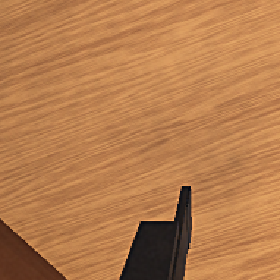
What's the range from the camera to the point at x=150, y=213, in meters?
About 0.22 meters from the camera.

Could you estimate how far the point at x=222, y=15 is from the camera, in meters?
Roughly 0.17 meters from the viewpoint.

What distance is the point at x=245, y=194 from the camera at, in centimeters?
Depth: 20 centimeters.

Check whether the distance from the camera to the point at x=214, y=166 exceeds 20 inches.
No

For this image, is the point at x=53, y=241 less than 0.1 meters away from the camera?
No

